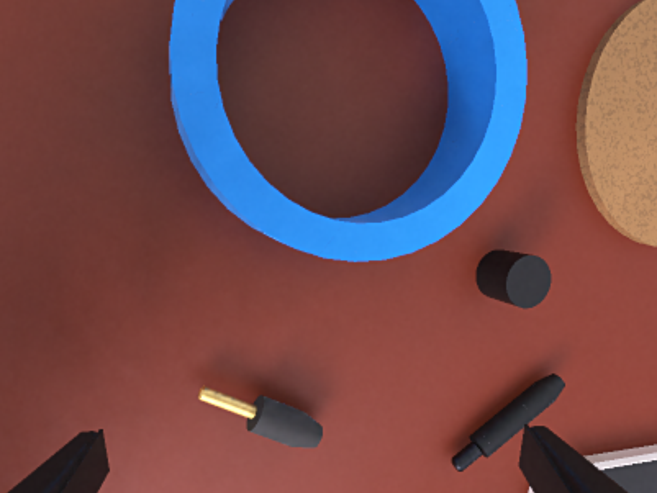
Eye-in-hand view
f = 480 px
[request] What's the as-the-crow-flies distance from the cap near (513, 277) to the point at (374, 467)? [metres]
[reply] ~0.079 metres
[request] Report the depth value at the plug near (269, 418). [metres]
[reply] The depth is 0.138 metres.
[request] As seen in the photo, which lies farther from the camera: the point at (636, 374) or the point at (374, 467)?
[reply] It's the point at (636, 374).
